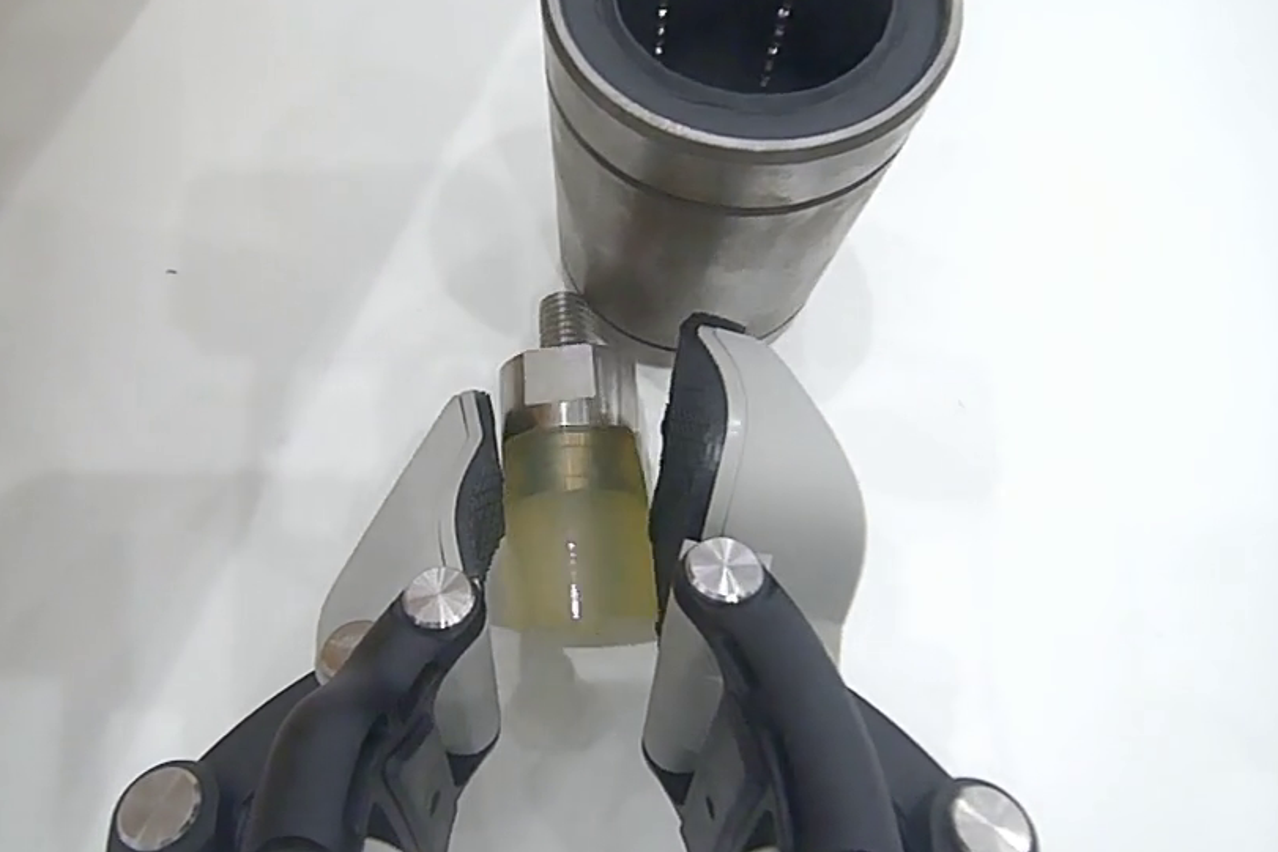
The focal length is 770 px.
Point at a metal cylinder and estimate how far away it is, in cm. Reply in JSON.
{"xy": [747, 8], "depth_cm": 12.1}
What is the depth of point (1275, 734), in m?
0.130
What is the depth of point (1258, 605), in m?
0.137
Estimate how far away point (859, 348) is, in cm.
15.2
